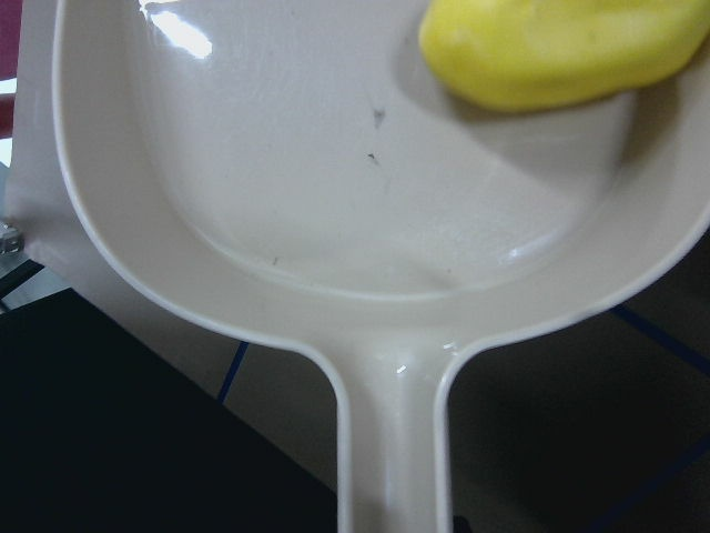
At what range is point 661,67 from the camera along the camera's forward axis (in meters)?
0.167

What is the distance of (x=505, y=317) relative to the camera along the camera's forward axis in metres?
0.154

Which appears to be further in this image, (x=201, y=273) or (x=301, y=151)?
(x=301, y=151)

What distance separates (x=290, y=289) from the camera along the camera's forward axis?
0.182 metres

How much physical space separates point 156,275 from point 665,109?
0.174 m

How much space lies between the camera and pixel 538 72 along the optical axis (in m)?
0.170

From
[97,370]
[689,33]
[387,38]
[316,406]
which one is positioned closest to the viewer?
[689,33]

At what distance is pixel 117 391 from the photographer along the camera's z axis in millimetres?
622

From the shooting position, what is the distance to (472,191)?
0.187 metres

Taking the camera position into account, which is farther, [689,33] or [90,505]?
[90,505]

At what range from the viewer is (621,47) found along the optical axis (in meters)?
0.164

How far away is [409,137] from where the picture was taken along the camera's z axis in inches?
7.54

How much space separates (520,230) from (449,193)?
2.8cm

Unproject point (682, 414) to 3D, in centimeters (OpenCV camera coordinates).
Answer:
(26.1, 11.6, 41.0)

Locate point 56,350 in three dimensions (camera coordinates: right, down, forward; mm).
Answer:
(-375, 101, 645)

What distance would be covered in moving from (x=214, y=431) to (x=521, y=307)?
541 millimetres

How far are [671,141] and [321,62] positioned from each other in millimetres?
123

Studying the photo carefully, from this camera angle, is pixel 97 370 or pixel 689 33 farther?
pixel 97 370

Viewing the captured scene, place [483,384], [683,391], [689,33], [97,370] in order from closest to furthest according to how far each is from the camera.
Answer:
[689,33], [683,391], [483,384], [97,370]

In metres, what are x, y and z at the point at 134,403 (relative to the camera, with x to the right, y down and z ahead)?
(-0.263, 0.160, 0.615)

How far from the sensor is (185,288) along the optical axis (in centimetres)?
16.4

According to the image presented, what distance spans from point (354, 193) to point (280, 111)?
43 mm

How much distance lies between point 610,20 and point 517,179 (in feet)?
0.186
